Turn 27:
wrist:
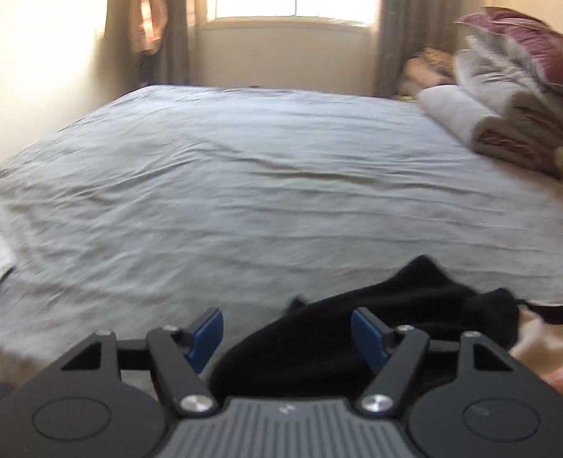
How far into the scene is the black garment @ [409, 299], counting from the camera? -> I'd say 24.5 centimeters.
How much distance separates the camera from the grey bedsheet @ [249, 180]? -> Estimated at 48.3 centimeters.
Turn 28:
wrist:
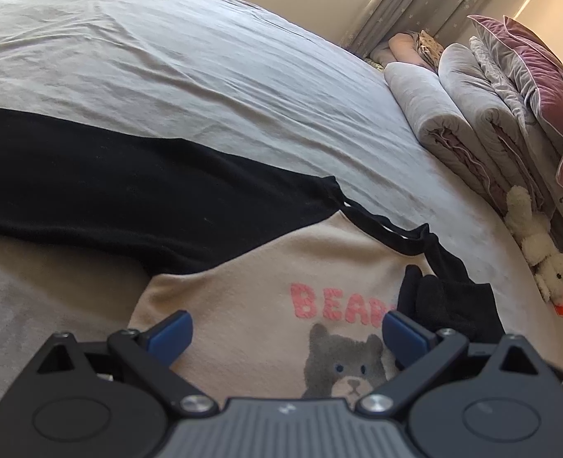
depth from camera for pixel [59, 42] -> About 28.2 centimeters from the camera.
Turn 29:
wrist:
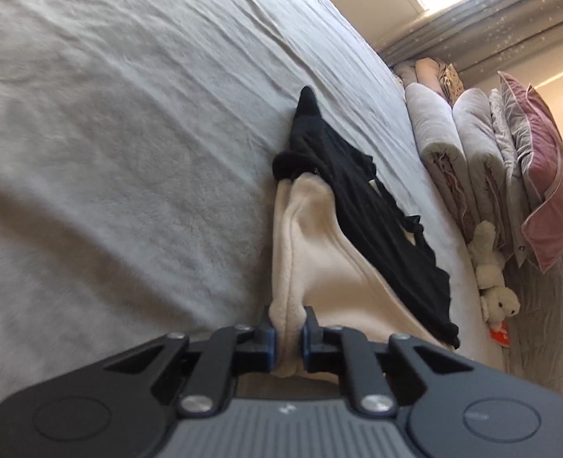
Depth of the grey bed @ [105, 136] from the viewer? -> Approximately 14.6 centimeters.
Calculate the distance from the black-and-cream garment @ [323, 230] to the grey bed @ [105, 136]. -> About 15.4 centimeters.
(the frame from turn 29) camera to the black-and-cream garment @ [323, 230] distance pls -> 21.4 centimeters or so.
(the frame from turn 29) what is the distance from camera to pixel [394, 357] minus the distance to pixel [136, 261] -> Roughly -5.2 centimeters.
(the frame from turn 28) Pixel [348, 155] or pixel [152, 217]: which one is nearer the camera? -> Pixel [152, 217].
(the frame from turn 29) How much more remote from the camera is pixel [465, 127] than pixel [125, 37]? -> I'd say 68.4 centimeters.
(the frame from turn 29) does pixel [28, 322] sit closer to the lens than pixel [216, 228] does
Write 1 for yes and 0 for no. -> 1
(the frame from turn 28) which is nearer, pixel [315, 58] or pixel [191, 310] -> Pixel [191, 310] is closer.
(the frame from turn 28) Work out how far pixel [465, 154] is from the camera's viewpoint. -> Close to 68.4 centimeters.
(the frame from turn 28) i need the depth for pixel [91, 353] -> It's about 7.9 centimeters away.
